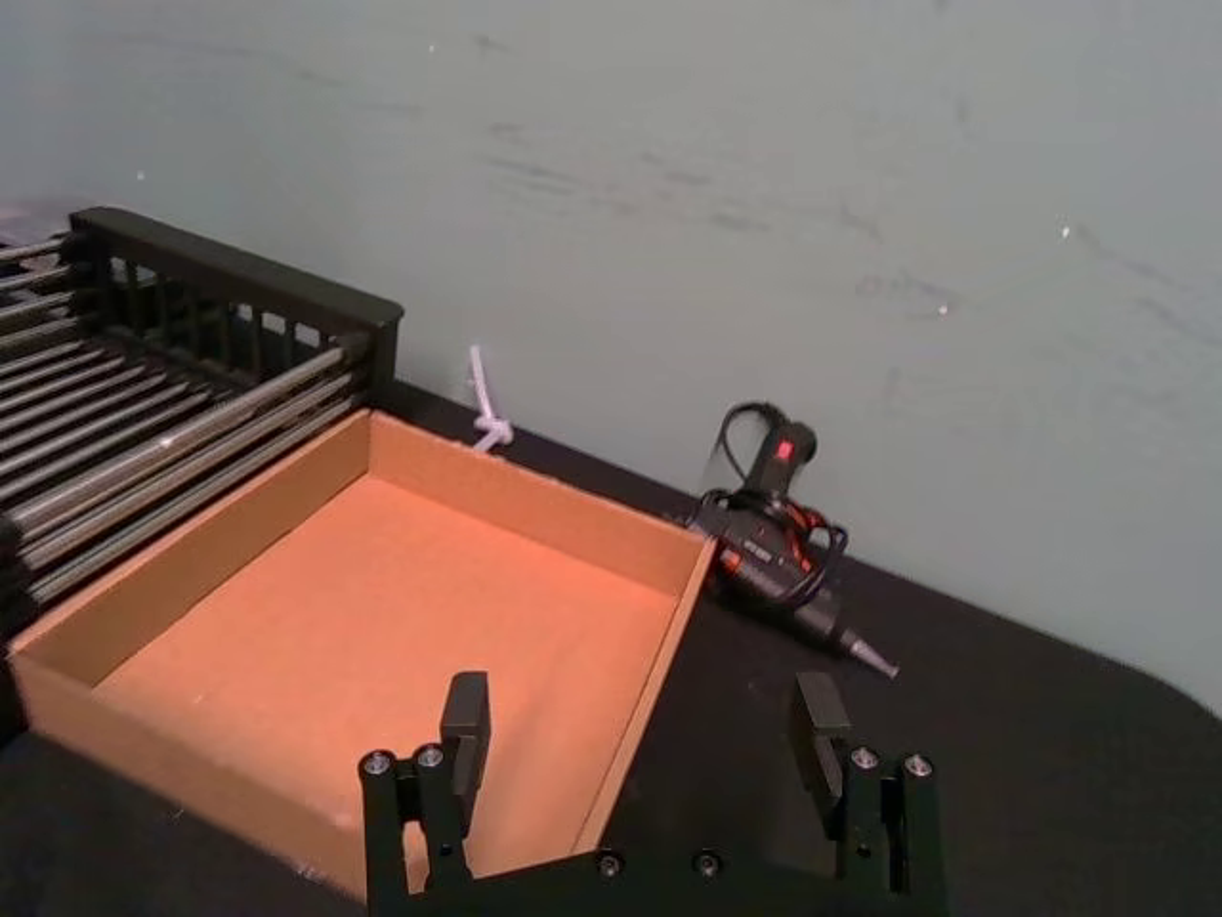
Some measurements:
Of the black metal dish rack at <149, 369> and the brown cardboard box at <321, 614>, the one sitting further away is the black metal dish rack.
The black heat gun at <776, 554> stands 6.7 cm high.
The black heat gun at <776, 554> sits 37.7 cm from the camera.
